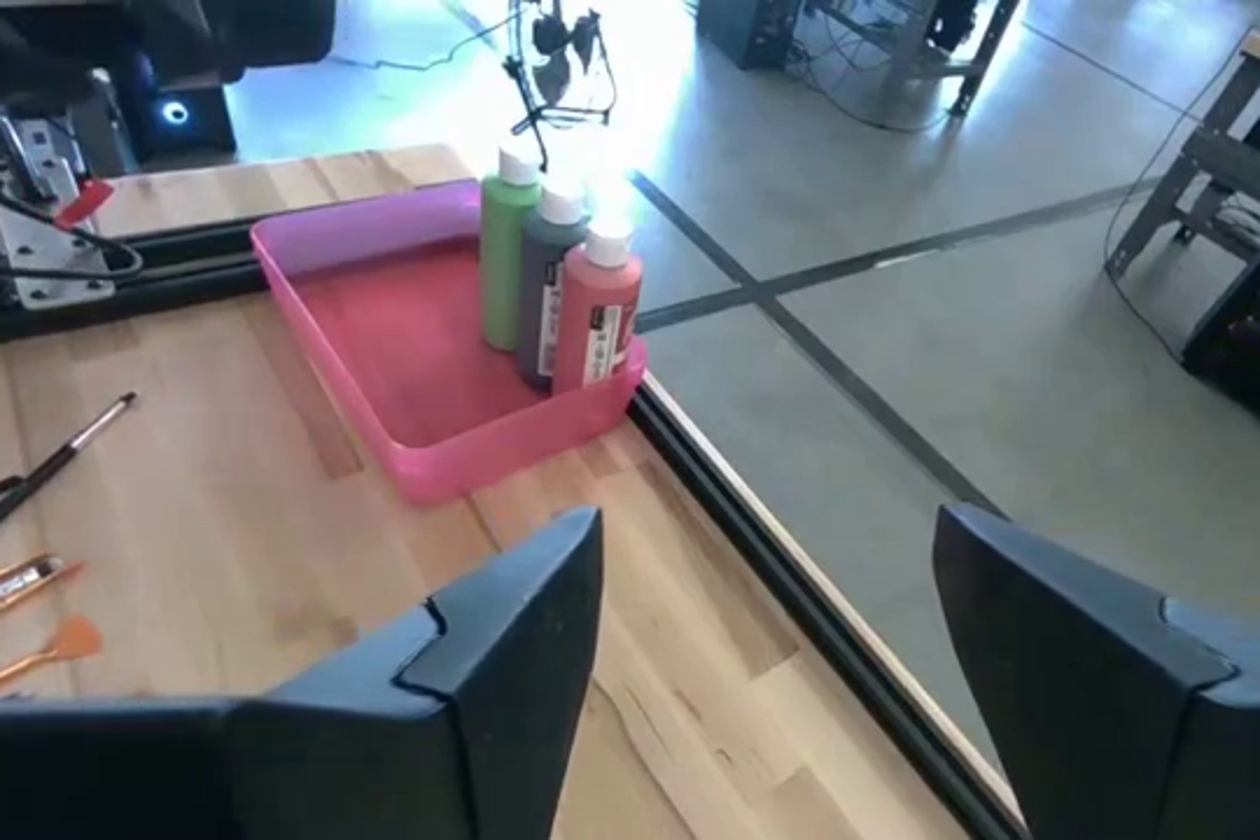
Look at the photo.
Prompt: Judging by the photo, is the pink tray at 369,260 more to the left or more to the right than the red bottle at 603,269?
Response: left

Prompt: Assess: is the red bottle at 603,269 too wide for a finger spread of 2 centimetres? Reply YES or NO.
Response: YES

